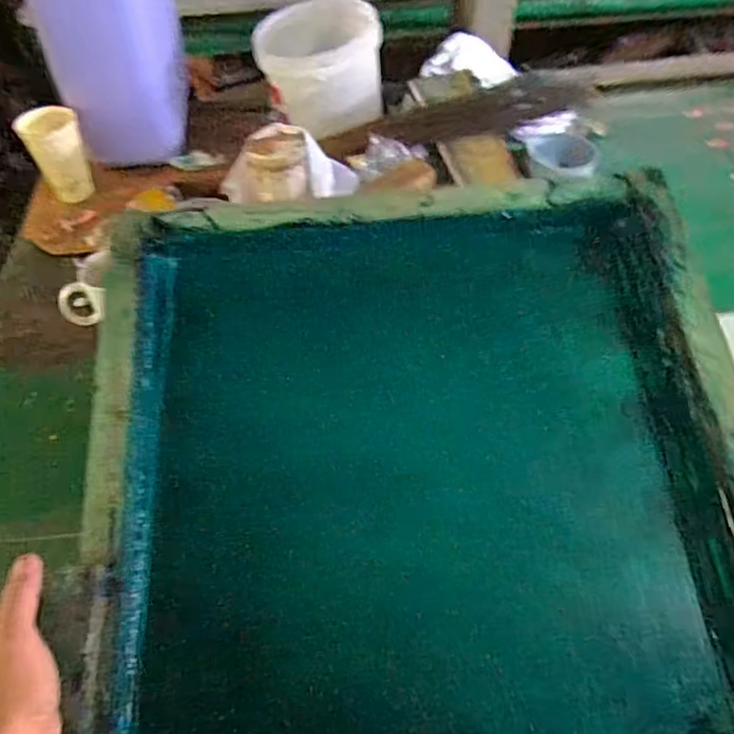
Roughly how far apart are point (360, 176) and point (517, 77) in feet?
1.357

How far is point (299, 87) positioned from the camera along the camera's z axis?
3.358 ft

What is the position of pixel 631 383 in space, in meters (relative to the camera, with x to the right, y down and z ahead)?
(0.277, 0.018, 0.656)

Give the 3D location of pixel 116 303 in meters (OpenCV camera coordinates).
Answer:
(-0.261, -0.066, 0.636)

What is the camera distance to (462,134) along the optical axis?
3.448ft

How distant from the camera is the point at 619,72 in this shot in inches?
81.65

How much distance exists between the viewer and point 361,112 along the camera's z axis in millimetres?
1105

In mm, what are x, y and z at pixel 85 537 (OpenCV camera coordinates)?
(-252, 152, 538)

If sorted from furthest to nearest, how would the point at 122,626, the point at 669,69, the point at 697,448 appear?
the point at 669,69
the point at 697,448
the point at 122,626

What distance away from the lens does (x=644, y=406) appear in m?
0.644

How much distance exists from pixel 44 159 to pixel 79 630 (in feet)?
2.641

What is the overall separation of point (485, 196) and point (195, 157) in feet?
2.100

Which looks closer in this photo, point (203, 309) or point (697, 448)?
point (697, 448)

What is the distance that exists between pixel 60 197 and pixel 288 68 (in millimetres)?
439

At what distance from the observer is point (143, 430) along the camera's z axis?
24.50 inches

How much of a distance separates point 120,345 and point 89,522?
184 mm

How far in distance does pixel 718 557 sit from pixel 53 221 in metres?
1.031

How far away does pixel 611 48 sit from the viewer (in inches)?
80.92

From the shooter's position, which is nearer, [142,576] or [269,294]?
[142,576]

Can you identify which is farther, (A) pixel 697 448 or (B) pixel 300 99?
(B) pixel 300 99

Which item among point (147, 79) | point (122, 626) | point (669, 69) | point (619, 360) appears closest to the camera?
point (122, 626)

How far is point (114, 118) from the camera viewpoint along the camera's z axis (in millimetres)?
1046

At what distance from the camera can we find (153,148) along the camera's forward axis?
3.612 feet
